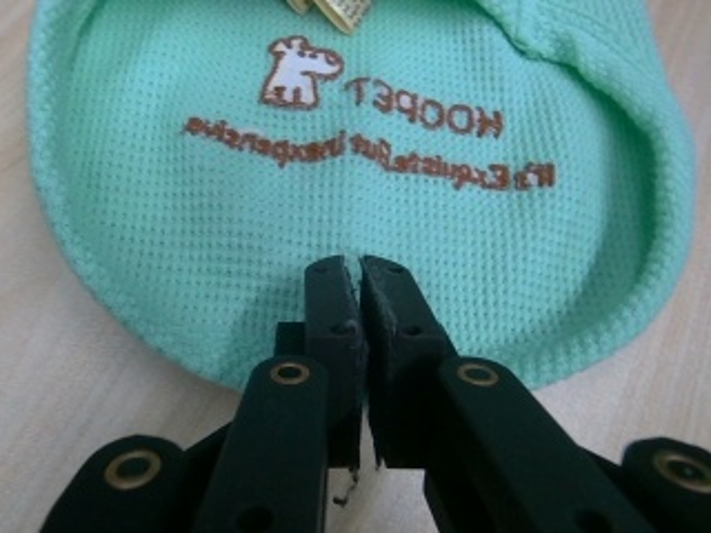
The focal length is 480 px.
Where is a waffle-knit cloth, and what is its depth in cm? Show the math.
Location: (456, 143)
Endpoints: (38, 193), (692, 193)
Size in the image = 692 - 38 = 654 px
True size ≈ 15.4 cm
Depth = focal length * true size / size in the image = 480 * 15.4 / 654 = 11.3 cm
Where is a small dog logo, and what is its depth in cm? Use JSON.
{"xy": [305, 63], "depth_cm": 12.5}
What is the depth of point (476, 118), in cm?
11.7
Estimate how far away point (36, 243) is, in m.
0.113
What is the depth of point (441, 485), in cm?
6.8
